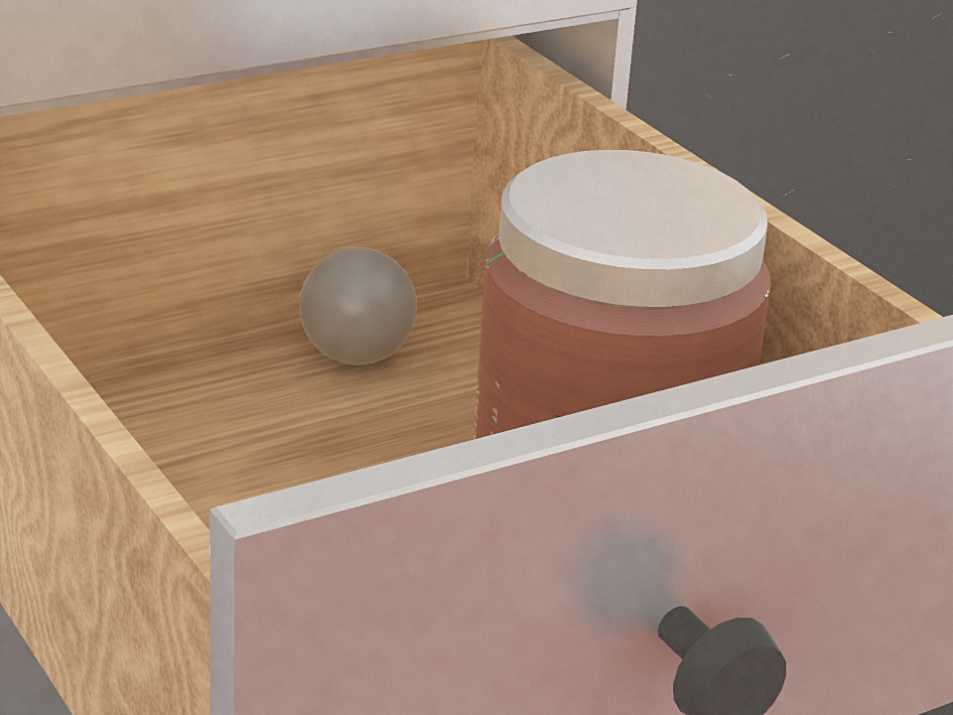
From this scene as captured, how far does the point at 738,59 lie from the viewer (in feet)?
4.542

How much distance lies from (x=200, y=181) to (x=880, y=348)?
0.280m

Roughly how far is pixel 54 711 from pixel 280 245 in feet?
0.575

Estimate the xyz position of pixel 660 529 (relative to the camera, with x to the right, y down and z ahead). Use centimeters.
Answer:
(4.3, 4.0, 49.5)

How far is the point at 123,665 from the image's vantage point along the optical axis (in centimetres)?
51.8

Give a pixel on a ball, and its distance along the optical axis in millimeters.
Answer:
[357, 306], 705 millimeters

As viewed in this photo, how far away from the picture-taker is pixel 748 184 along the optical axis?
1.216 metres

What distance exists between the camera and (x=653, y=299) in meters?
0.560

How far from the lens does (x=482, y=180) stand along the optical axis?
2.511 ft

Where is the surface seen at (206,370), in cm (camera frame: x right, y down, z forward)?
(-9.1, 0.5, 72.0)

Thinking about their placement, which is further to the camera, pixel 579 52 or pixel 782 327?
pixel 579 52

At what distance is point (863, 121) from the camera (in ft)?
4.284

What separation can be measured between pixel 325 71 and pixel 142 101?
0.066m

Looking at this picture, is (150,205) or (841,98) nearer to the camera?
(150,205)

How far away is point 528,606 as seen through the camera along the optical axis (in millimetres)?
483

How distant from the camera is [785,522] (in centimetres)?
51.7

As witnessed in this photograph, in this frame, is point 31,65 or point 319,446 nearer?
point 31,65

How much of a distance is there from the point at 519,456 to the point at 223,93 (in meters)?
0.280
